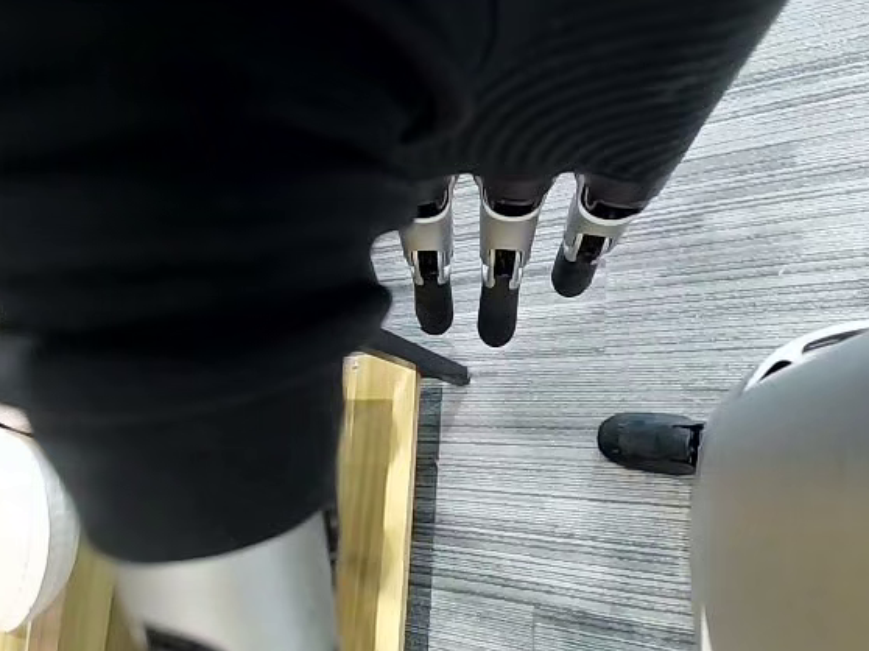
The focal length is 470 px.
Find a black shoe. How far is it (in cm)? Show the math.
Position in the image: (657, 444)
Edge pixels: (646, 470), (652, 413)
Size in the image = √((652 - 646)² + (470 - 413)²) = 57 px
True size ≈ 6.3 cm
Distance = focal length · true size / size in the image = 470 · 6.3 / 57 = 51.9 cm
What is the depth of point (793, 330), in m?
0.489
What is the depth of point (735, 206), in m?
0.533
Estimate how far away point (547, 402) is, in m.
0.582
